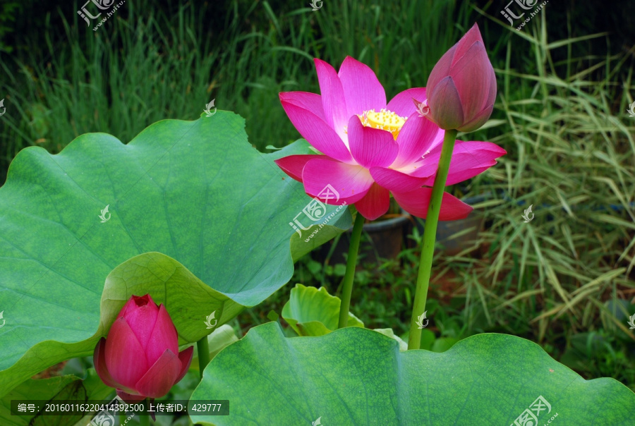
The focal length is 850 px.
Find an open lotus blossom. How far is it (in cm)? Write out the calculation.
Position in the image: (375, 146)
Opposite edges: (280, 99), (470, 207)
Size in pixels = √((470 - 280)² + (207 - 99)²) = 219 px
Real size ≈ 21.2 cm
Depth = focal length × real size / size in pixels = 850 × 21.2 / 219 = 82.3 cm
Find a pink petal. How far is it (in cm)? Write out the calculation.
Position in the image: (468, 161)
Opposite edges: (424, 183), (502, 148)
Size in pixels = √((502 - 424)² + (183 - 148)²) = 85 px
Real size ≈ 7.8 cm
Depth = focal length × real size / size in pixels = 850 × 7.8 / 85 = 78.0 cm
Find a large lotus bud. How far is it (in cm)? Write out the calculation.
Position in the image: (463, 86)
Opposite edges: (454, 128), (474, 24)
Size in pixels = √((474 - 454)² + (128 - 24)²) = 106 px
Real size ≈ 8.9 cm
Depth = focal length × real size / size in pixels = 850 × 8.9 / 106 = 71.4 cm
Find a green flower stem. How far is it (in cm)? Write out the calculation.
Position in the image: (429, 240)
Opposite edges: (412, 348), (452, 130)
Size in pixels = √((452 - 412)² + (348 - 130)²) = 222 px
Real size ≈ 19.1 cm
Depth = focal length × real size / size in pixels = 850 × 19.1 / 222 = 73.1 cm
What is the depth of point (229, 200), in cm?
103.2
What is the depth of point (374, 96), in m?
0.921
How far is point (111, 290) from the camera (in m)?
0.768
